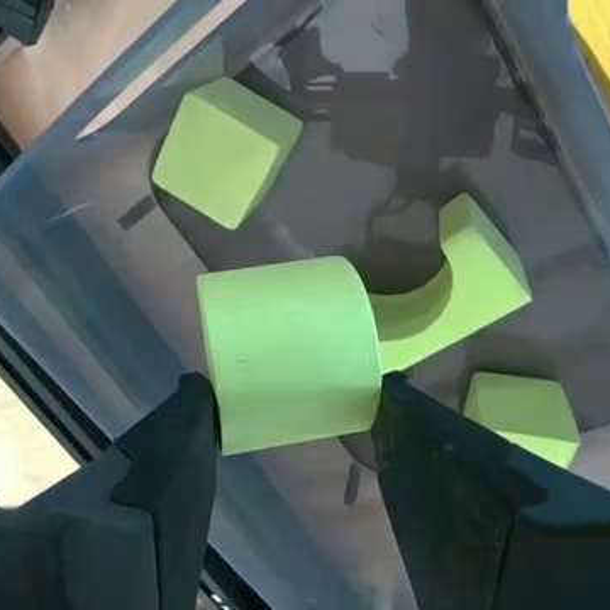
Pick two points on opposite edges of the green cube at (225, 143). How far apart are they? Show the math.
Actual span: about 3.8 cm
Edge pixels: (189, 205), (255, 93)
Span in pixels = sqrt((255 - 189)^2 + (205 - 93)^2) = 130 px
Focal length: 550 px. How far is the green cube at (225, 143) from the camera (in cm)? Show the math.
Depth = focal length * actual span / span in pixels = 550 * 3.8 / 130 = 16.1 cm
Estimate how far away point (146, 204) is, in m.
0.201
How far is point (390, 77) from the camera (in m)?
0.160
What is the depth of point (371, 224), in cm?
18.4
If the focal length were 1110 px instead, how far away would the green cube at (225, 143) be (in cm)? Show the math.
Depth = focal length * actual span / span in pixels = 1110 * 3.8 / 130 = 32.4 cm
